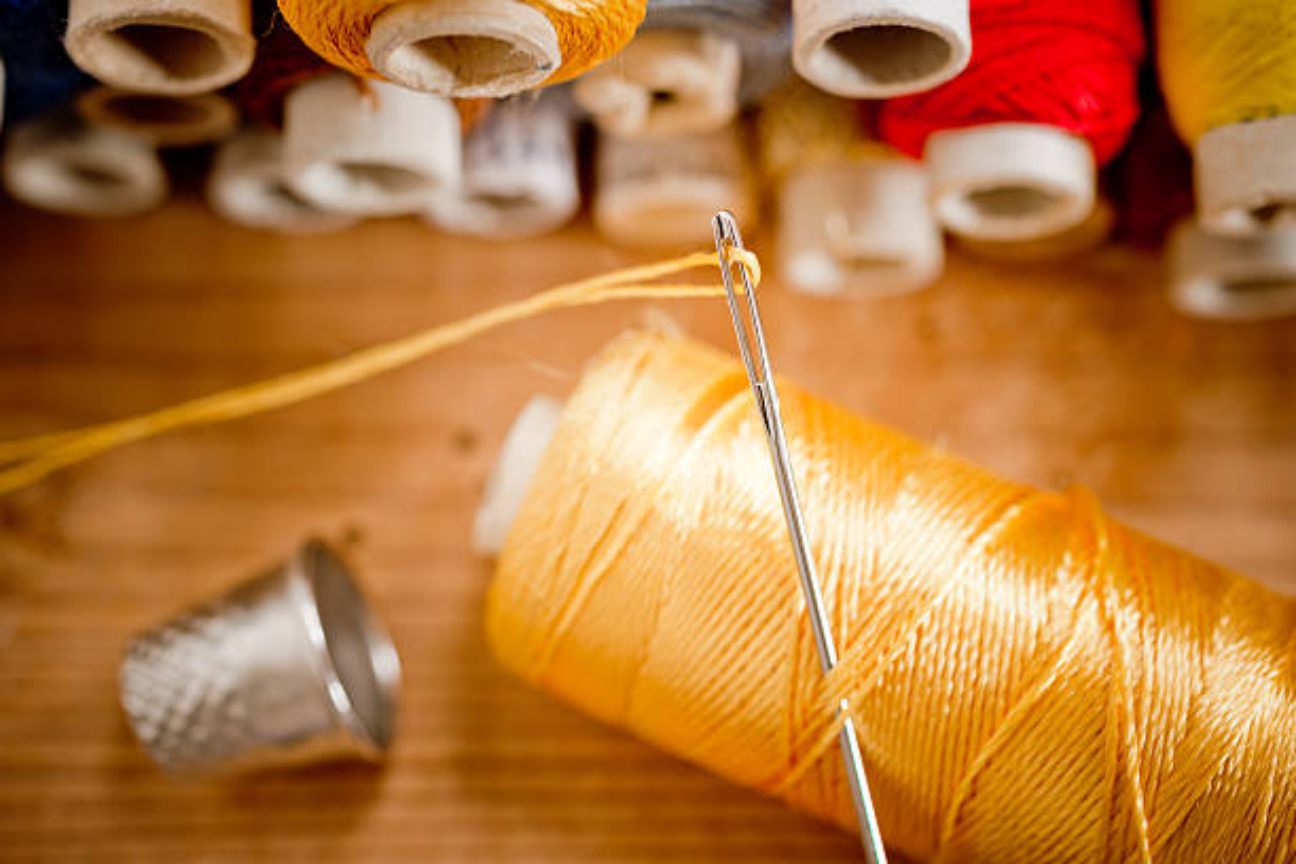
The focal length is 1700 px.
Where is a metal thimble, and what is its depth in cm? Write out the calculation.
Pixel: (265, 674)
Endpoints: (126, 710), (390, 642)
Apparent size = sqrt((390 - 126)**2 + (710 - 642)**2) = 273 px
Actual size ~ 2.4 cm
Distance from the camera = focal length * actual size / apparent size = 1700 * 2.4 / 273 = 14.9 cm
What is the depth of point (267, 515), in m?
0.166
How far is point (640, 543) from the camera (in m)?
0.137
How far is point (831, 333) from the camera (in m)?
0.171
